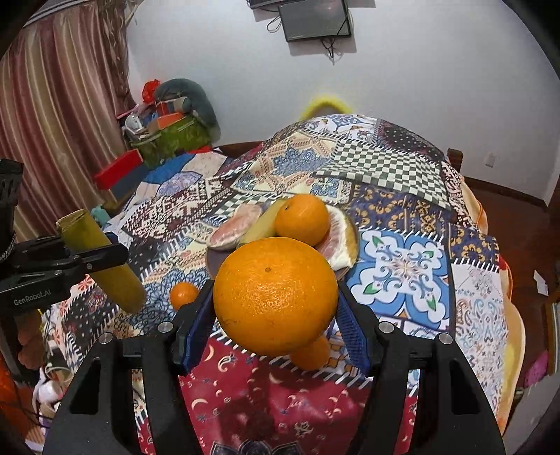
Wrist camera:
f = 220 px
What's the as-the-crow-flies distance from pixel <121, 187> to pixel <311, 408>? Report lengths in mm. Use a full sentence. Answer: The segment joining pixel <121, 187> and pixel <311, 408> has a length of 1195 mm.
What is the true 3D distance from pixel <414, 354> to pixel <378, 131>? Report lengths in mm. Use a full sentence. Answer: Going straight from pixel <414, 354> to pixel <378, 131> covers 569 mm.
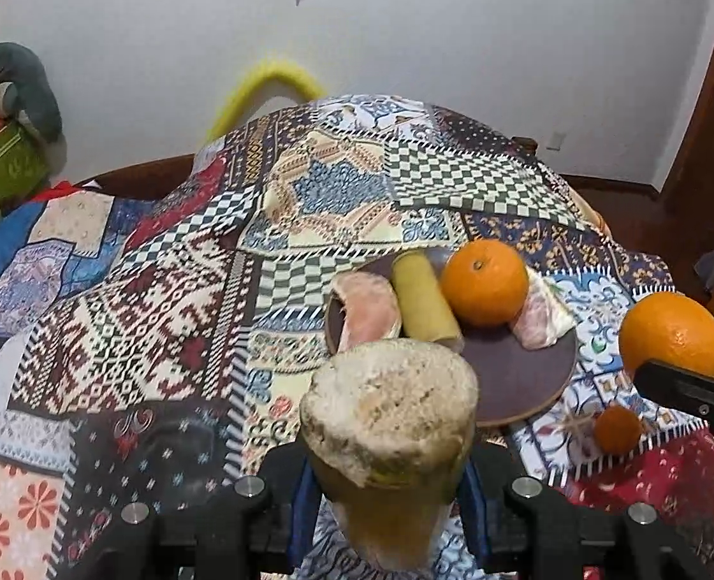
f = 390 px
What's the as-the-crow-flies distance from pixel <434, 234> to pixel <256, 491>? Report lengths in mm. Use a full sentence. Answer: The segment joining pixel <434, 234> and pixel <256, 491> has a length of 368 mm.
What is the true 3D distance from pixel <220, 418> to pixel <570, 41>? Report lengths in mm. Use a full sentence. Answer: Going straight from pixel <220, 418> to pixel <570, 41> covers 1793 mm.
